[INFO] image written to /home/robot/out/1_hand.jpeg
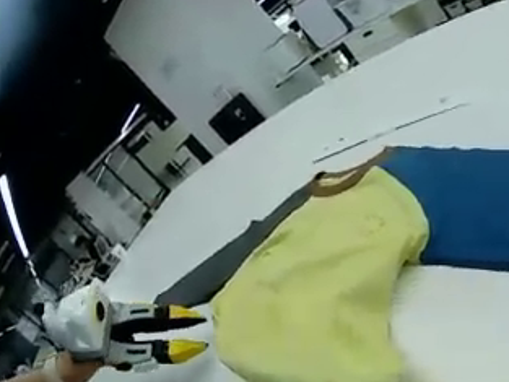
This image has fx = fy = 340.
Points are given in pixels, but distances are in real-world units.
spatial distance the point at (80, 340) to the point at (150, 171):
241 inches
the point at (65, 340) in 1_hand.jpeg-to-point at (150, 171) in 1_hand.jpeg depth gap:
230 inches
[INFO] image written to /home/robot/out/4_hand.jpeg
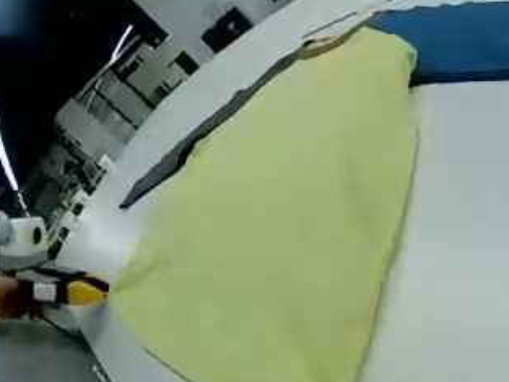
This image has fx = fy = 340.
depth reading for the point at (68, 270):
16 inches
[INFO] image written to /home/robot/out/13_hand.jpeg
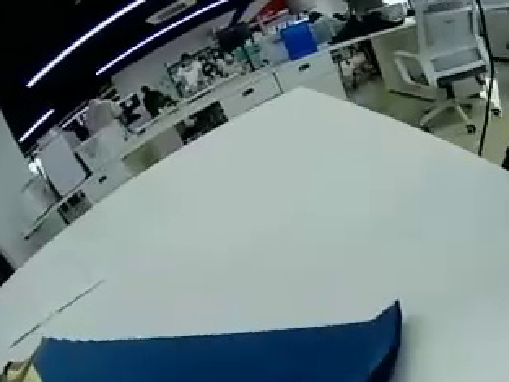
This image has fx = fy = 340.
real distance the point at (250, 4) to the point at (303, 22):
158 inches
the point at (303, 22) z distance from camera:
90 inches
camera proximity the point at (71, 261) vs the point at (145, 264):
The point at (145, 264)
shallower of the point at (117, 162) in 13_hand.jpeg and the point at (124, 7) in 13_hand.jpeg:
The point at (117, 162) in 13_hand.jpeg
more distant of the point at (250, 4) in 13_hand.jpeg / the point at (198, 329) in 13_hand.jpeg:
The point at (250, 4) in 13_hand.jpeg
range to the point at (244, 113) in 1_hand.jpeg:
114 inches
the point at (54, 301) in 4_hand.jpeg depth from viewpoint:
14 inches
